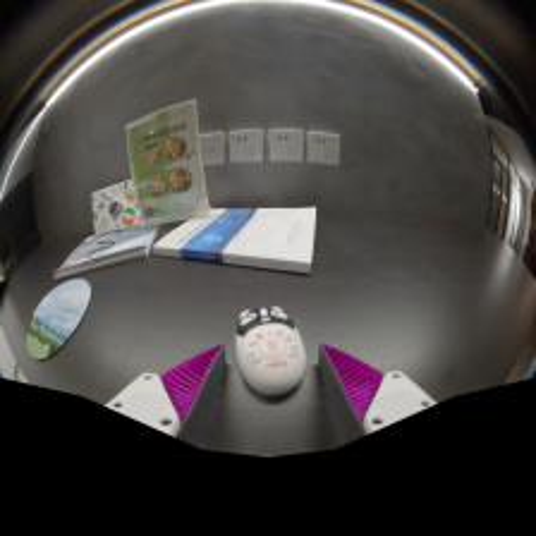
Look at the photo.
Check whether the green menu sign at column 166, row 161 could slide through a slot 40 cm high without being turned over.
yep

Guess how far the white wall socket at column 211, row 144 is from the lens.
About 47.0 cm from the camera.

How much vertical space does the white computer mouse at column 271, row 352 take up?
Its top is 3.4 cm up.

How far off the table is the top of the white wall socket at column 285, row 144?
Its top is 22.9 cm up.

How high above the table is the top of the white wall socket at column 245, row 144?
Its top is 23.1 cm up.

